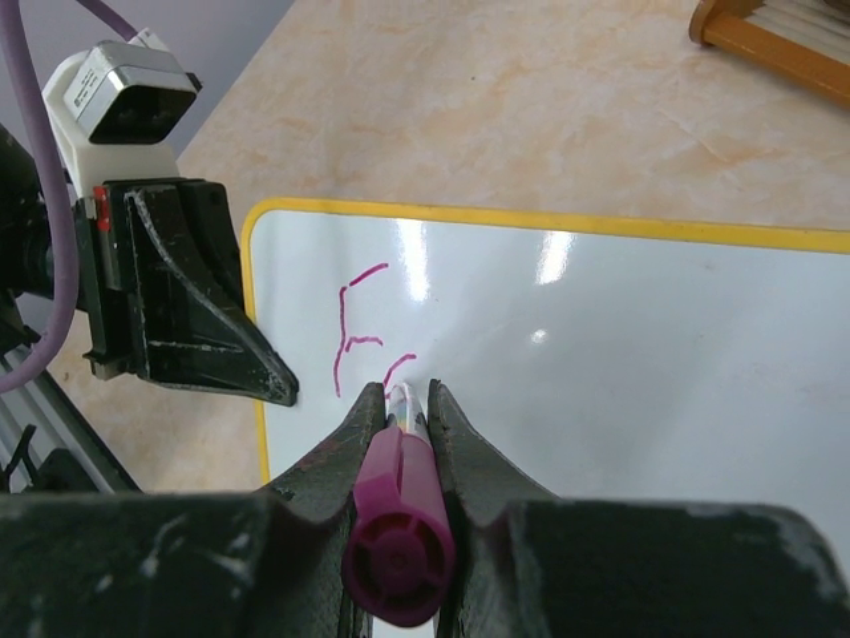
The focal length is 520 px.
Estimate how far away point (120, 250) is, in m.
0.242
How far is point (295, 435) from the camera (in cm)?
26.6
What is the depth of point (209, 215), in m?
0.268
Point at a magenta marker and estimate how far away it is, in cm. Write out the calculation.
Position in the image: (400, 520)
Edges: (353, 498), (445, 512)
Size in the image = sqrt((445 - 353)^2 + (512 - 498)^2) = 93 px
Real size ≈ 1.2 cm
Distance from the camera = focal length * real size / size in the image = 520 * 1.2 / 93 = 6.7 cm
